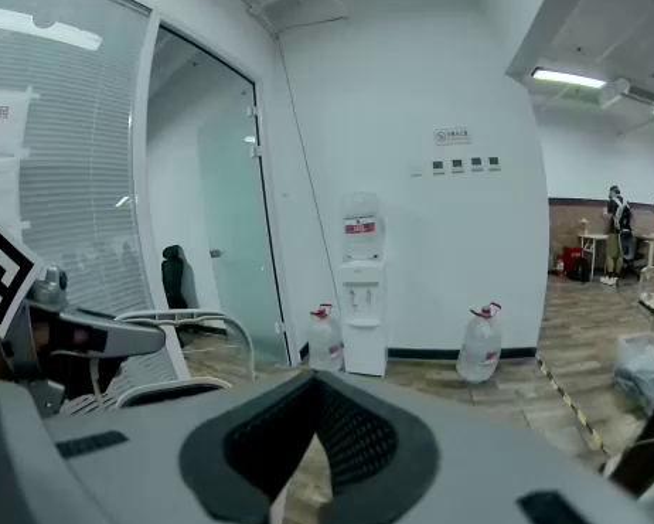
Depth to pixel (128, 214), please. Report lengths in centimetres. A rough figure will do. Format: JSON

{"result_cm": 62}

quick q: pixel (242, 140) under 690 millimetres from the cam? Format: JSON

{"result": false}

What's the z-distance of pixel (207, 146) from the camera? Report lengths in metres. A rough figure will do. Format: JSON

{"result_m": 1.73}

